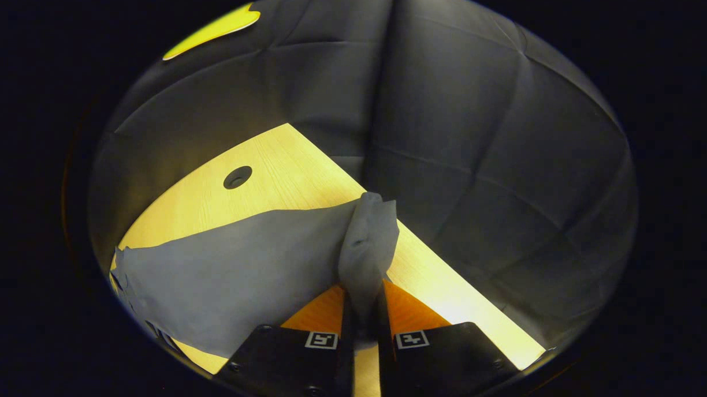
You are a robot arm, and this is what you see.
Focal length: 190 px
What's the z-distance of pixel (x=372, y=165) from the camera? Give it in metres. 0.588 metres.
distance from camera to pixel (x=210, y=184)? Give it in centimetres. 29.6 centimetres.
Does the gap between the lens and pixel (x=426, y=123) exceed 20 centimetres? Yes.
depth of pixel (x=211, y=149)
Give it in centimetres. 32.0 centimetres.
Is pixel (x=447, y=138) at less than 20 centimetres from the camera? No.
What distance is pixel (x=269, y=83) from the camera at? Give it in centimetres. 29.6 centimetres.
